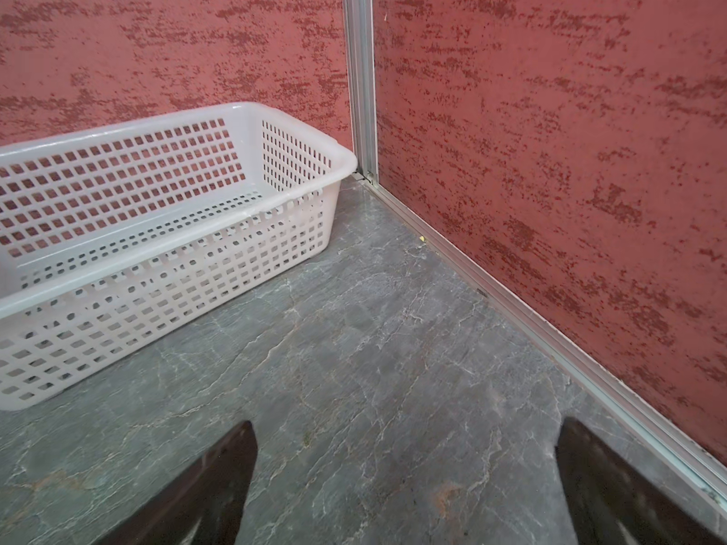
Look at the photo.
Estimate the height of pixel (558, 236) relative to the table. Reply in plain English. It's 51 mm up.
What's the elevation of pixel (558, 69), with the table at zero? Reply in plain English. Its height is 182 mm.
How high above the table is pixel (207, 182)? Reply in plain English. Its height is 31 mm.
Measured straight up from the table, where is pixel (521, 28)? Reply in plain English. Its height is 204 mm.
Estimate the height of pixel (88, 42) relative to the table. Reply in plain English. Its height is 179 mm.
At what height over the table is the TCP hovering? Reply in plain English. The drop is 133 mm.
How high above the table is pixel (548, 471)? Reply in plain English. It's 0 mm up.
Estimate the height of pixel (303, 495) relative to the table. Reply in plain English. Its height is 0 mm.
